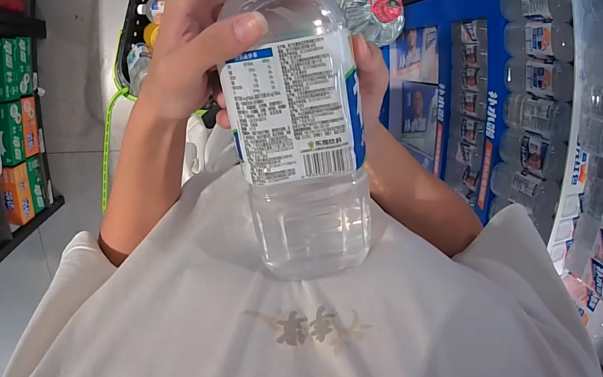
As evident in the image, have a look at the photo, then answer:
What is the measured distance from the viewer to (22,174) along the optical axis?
1.022 m

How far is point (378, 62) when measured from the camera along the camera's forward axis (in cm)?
21.3

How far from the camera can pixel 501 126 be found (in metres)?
0.736

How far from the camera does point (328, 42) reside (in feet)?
0.569

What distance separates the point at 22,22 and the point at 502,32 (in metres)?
1.576

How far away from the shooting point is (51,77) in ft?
3.918

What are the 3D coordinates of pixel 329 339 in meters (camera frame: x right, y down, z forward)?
(0.020, 0.091, 0.202)

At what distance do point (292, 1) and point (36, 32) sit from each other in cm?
146.2

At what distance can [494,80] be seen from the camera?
2.388 ft

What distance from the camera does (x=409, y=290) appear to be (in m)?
0.217

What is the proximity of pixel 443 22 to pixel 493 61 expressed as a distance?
285 millimetres

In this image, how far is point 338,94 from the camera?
0.186m

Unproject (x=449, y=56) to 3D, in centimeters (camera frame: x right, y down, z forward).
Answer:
(44.3, -36.3, 92.5)

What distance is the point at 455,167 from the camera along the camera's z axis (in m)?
0.994

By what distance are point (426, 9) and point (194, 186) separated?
1021 millimetres

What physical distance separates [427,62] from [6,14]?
1.537 metres

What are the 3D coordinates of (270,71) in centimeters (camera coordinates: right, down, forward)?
(-1.5, -6.0, 17.7)
